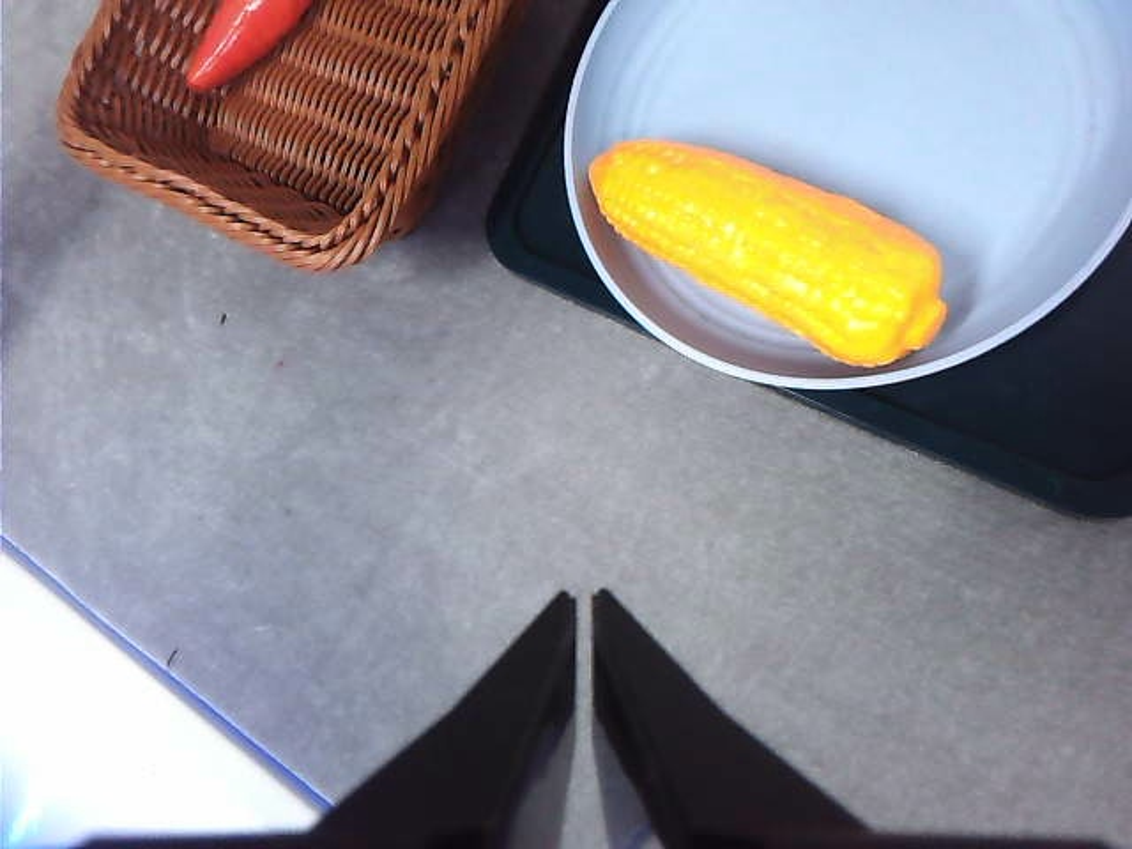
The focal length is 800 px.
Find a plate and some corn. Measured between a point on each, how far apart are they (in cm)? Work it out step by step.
Plate: pixel (708, 73), depth ~ 32.4 cm
Corn: pixel (768, 250), depth ~ 26.2 cm
Gap across the image ~ 8.5 cm
Depth gap = 32.4 - 26.2 = 6.2 cm
Straight-line distance = sqrt(gap across the image**2 + depth gap**2) = sqrt(8.5**2 + 6.2**2) = 10.5 cm
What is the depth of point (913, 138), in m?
0.29
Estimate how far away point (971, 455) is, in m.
0.27
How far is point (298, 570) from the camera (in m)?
0.35
